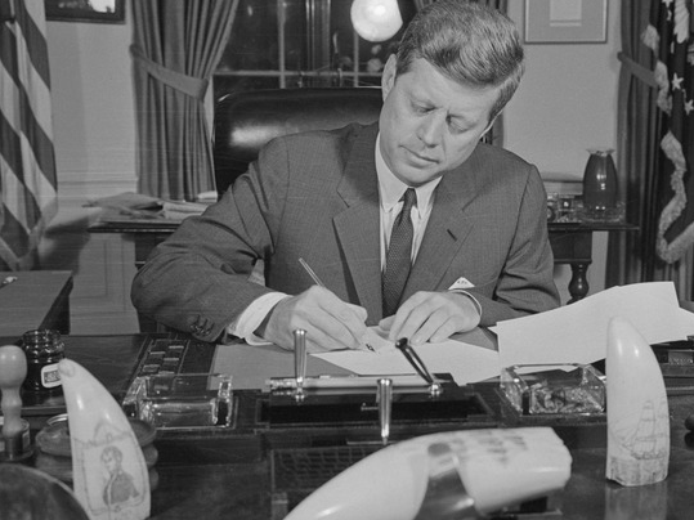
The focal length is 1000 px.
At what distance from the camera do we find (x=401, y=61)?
1.90m

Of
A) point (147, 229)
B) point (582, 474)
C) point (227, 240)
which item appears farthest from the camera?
point (147, 229)

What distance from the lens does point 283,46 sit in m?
4.66

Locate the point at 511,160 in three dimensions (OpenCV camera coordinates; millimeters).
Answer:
(370, -224, 2223)

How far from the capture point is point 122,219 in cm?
378

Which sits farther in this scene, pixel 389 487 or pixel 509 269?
pixel 509 269

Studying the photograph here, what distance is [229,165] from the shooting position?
7.76ft

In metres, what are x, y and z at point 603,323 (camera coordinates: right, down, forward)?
(0.42, 0.11, 1.63)

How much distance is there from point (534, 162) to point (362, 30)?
1021 mm

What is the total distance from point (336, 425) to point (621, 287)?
2.71 ft

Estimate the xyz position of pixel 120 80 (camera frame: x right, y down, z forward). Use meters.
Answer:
(-1.01, -0.80, 4.48)

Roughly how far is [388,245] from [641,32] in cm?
297

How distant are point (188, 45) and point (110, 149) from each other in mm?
588

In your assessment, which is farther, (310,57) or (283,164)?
(310,57)

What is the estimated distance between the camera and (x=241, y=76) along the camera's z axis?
468 cm

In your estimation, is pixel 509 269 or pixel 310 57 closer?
pixel 509 269

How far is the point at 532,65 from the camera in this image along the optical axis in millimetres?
4572

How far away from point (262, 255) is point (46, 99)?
2506 millimetres

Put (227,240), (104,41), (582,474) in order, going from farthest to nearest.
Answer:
(104,41) > (227,240) > (582,474)

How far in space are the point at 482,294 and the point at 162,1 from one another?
9.51 feet

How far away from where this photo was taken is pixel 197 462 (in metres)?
1.13

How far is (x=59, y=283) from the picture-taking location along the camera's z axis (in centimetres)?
285

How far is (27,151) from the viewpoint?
4.31 meters
